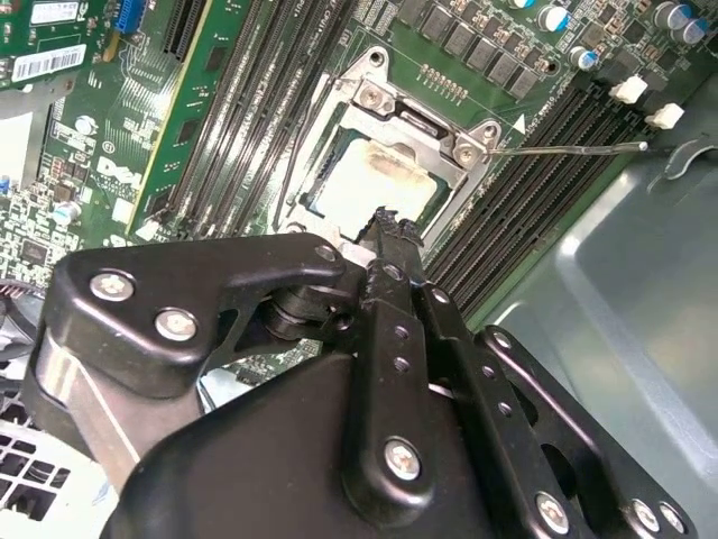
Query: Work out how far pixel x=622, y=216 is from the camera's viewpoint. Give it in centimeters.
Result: It's about 19.4 centimeters away.
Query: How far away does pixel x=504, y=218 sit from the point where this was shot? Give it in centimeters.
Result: 20.8 centimeters or so.
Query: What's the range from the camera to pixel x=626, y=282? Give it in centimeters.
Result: I'd estimate 17.6 centimeters.
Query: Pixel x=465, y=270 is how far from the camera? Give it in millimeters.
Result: The depth is 223 millimeters.
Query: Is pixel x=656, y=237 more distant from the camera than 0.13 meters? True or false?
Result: true
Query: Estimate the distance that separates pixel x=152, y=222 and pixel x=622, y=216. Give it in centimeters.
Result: That's roughly 20.5 centimeters.
